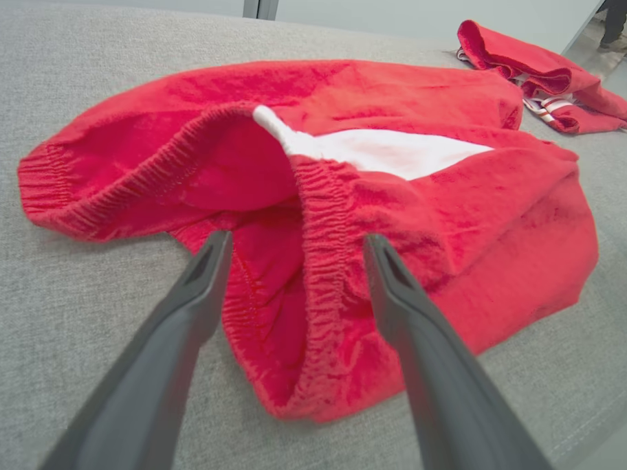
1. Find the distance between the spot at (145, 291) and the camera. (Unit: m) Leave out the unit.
0.139
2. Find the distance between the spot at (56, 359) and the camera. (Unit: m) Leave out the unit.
0.116
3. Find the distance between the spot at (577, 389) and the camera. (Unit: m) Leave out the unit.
0.200
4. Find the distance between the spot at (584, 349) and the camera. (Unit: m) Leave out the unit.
0.214
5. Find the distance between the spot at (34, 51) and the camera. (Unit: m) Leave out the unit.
0.214
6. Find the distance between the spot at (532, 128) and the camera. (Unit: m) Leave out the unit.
0.351
